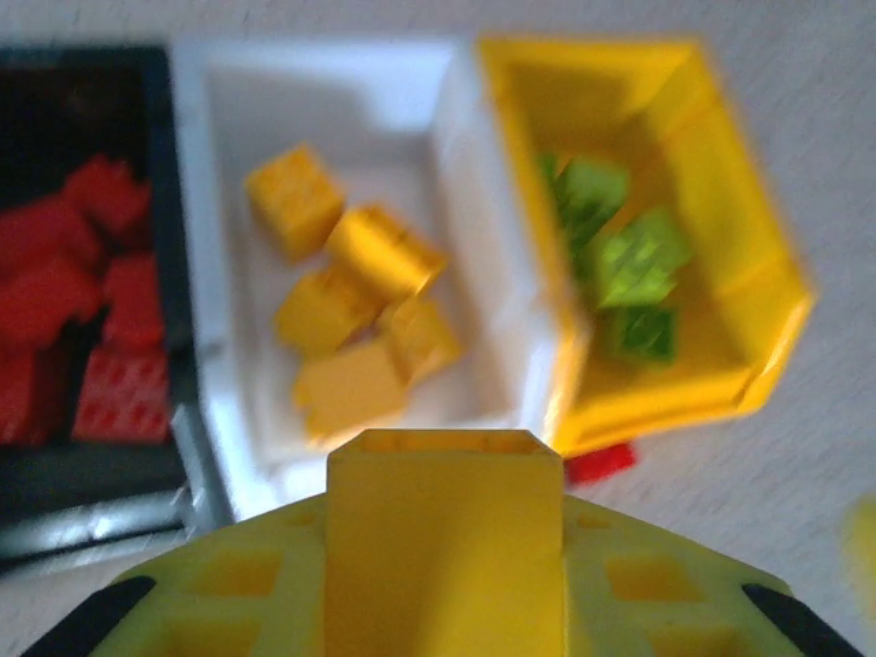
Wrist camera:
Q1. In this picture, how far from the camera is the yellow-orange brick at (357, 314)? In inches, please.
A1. Approximately 9.2 in.

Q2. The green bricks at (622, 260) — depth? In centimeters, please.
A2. 24.5 cm from the camera.

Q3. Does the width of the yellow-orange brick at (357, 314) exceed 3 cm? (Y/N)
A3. Y

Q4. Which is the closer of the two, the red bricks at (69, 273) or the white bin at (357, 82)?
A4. Looks like the red bricks.

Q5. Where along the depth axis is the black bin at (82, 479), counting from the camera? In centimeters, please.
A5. That's 21.4 cm.

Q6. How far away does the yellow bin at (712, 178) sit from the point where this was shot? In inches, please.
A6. Roughly 10.2 in from the viewpoint.

